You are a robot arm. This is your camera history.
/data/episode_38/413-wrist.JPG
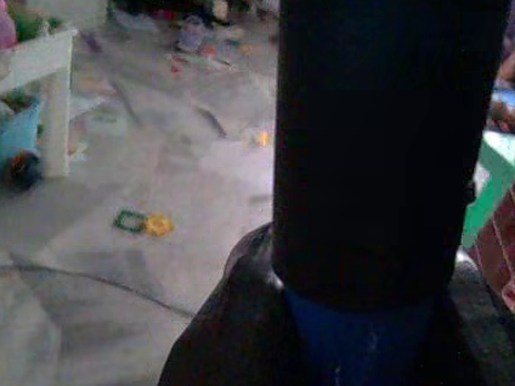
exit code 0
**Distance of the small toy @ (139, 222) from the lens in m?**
About 1.35 m

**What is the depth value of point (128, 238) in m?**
About 1.29 m

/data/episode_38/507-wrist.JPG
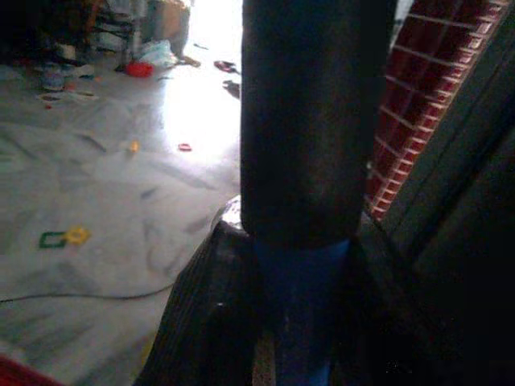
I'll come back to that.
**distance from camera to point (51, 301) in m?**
About 0.92 m

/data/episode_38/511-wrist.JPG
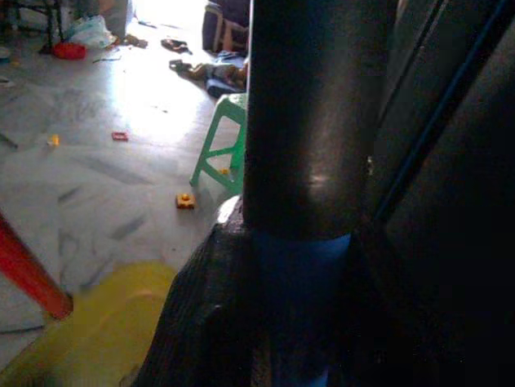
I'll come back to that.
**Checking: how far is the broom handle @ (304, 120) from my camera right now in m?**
About 0.06 m

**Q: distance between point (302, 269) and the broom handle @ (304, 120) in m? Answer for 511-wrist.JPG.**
About 0.03 m

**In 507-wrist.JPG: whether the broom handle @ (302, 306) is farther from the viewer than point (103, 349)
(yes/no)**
No

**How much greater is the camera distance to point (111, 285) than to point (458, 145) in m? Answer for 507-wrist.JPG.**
About 0.49 m

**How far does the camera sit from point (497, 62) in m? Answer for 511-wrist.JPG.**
About 0.34 m

